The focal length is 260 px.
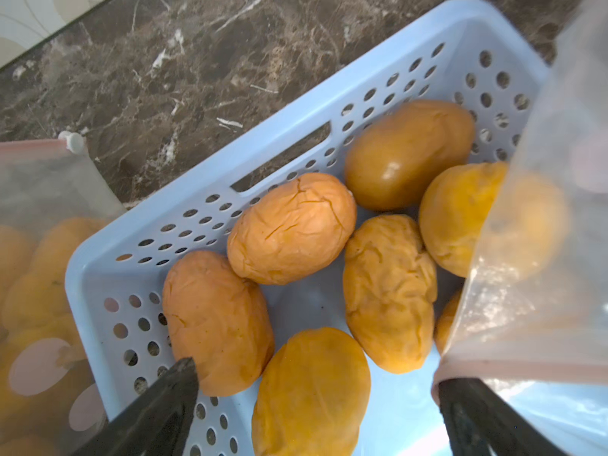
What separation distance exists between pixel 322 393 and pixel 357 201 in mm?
104

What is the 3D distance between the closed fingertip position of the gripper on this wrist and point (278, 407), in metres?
0.059

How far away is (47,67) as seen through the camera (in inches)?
10.96

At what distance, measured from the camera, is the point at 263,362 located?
162 mm

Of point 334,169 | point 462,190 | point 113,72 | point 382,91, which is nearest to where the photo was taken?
point 462,190

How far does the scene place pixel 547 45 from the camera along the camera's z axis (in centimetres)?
19.5

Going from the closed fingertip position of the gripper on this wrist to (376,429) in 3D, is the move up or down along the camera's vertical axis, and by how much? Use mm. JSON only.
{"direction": "down", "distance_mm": 80}

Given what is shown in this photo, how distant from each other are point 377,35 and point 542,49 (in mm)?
133

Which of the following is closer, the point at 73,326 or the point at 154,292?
the point at 73,326

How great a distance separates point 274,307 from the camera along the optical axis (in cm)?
19.8

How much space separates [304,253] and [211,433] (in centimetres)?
12.4

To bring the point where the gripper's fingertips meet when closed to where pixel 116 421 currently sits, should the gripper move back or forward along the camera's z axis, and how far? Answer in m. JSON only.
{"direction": "back", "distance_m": 0.026}

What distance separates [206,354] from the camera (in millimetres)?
148

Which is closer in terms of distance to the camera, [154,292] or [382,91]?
[382,91]

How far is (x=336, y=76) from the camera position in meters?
0.130

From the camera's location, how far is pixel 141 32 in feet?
0.871

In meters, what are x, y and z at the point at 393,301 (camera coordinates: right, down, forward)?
(0.048, 0.037, 0.136)

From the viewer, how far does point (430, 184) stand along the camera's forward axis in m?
0.136

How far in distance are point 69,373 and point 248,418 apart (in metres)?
0.112

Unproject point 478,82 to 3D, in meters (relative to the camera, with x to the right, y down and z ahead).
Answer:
(0.099, -0.077, 0.139)

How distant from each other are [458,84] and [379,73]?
0.058 meters

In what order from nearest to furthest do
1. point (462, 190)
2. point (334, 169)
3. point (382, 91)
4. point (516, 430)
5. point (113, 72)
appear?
point (516, 430), point (462, 190), point (382, 91), point (334, 169), point (113, 72)

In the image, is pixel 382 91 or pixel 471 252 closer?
pixel 471 252

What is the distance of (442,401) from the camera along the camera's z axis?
91mm

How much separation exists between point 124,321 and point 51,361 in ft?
0.124

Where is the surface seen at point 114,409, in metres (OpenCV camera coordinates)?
(-0.089, 0.080, 0.126)

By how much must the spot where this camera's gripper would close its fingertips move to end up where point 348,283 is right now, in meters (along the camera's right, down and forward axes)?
(0.022, -0.018, 0.062)
